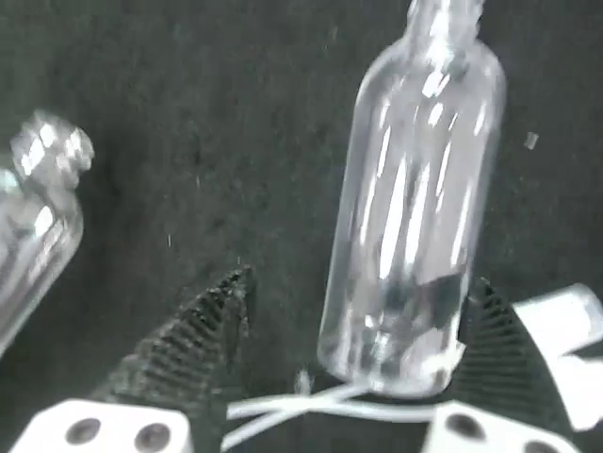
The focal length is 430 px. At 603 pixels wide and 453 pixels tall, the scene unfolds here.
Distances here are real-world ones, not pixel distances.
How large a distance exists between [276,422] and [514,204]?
115 mm

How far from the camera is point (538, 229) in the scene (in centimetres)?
14.8

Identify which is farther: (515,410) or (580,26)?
(580,26)

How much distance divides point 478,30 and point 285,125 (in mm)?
69

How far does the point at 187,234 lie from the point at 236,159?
32mm

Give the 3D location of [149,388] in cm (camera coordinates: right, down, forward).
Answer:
(-2.9, 3.3, 8.5)

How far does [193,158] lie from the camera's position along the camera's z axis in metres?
0.149

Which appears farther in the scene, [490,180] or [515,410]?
[490,180]

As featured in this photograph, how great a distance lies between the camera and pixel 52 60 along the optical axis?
0.144 m

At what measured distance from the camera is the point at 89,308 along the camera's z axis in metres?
0.156

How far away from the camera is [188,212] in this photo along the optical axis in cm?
15.2

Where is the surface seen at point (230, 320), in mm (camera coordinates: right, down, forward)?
(-16, 25, 107)

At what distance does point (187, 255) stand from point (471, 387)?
102mm

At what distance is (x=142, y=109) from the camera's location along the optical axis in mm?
148

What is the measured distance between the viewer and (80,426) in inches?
2.98

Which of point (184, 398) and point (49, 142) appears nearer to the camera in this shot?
point (184, 398)

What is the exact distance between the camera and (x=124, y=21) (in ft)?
0.470
